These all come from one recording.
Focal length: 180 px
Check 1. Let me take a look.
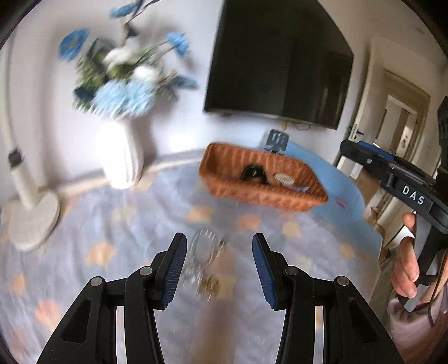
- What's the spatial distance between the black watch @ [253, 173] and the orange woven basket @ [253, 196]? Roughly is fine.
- 3 inches.
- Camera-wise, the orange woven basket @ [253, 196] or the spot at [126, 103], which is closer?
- The spot at [126, 103].
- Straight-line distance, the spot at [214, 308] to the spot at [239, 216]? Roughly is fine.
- 7 inches.
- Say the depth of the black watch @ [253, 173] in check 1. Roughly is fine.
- 16 inches.
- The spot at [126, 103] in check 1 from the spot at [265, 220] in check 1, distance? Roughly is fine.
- 13 inches.
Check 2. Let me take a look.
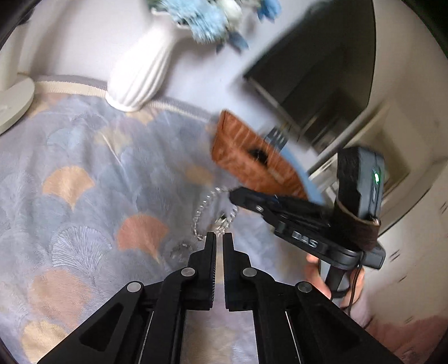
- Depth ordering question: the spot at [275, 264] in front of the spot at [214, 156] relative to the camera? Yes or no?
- Yes.
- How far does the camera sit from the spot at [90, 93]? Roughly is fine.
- 8 inches.
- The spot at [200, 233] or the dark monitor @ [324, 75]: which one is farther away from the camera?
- The dark monitor @ [324, 75].
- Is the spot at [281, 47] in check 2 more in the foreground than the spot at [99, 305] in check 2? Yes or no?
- No.
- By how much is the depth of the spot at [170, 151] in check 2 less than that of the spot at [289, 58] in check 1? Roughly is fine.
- 5 inches.
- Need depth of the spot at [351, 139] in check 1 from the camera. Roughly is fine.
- 53 inches.
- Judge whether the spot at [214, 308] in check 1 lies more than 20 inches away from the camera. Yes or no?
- No.
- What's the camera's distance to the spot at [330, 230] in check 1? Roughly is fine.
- 14 inches.
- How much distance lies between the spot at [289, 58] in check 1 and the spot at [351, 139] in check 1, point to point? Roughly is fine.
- 55 inches.
